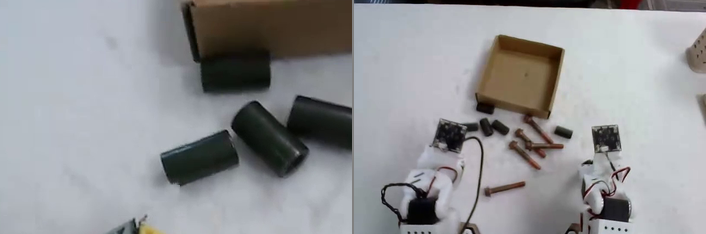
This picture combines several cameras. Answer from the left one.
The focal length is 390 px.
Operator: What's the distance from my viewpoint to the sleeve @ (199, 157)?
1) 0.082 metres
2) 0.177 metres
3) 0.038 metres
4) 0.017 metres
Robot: 2
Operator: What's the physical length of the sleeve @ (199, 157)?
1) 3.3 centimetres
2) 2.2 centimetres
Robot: 1
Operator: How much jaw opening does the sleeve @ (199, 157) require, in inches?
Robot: 0.7 inches
